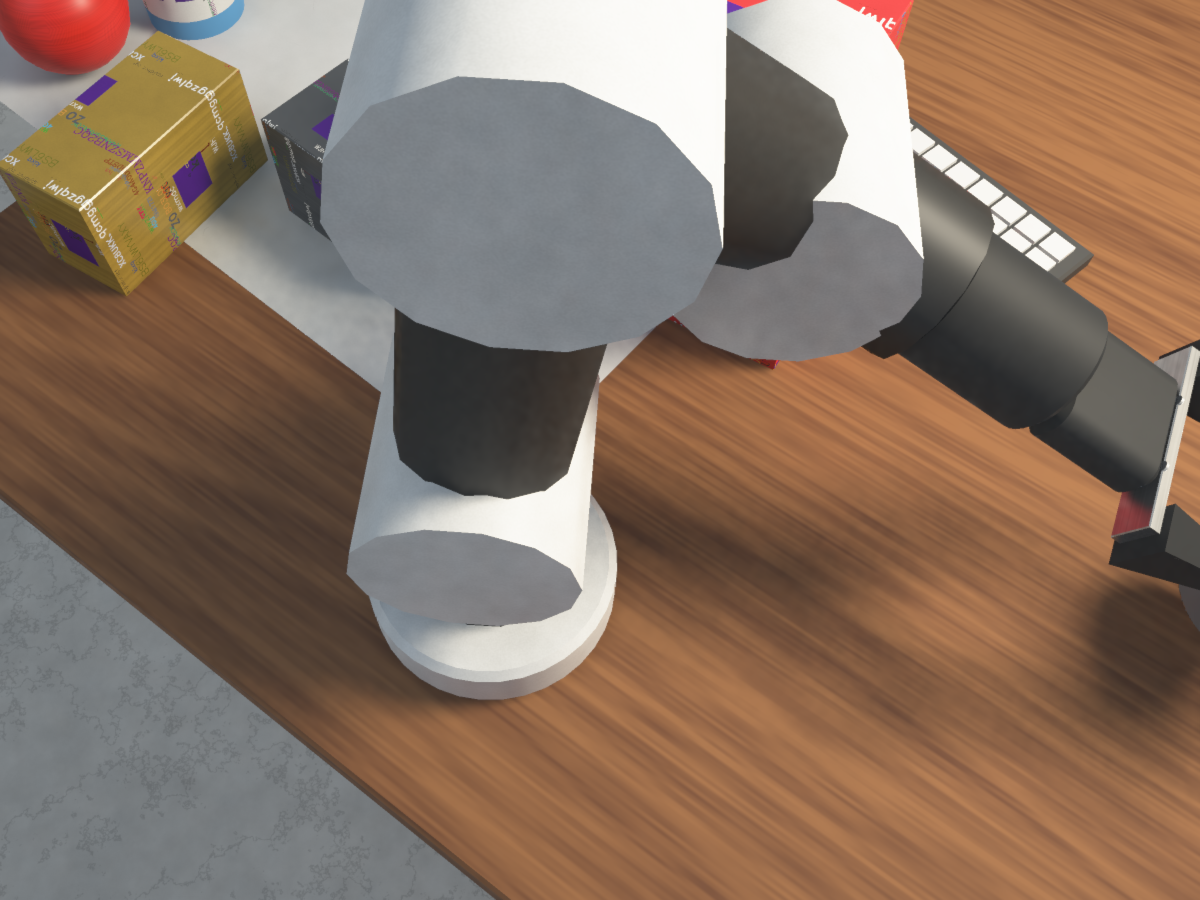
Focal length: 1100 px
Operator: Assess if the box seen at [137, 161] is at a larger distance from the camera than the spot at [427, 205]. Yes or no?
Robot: Yes
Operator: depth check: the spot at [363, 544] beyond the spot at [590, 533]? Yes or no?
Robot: No
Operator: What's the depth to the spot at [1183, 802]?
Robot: Roughly 528 millimetres
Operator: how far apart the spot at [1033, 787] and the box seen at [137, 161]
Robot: Roughly 573 millimetres
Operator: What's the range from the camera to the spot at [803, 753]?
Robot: Roughly 534 millimetres
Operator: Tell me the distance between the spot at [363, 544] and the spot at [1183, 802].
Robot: Roughly 407 millimetres
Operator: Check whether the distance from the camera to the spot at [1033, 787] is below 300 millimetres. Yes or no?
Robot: No
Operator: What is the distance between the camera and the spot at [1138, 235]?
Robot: Roughly 706 millimetres
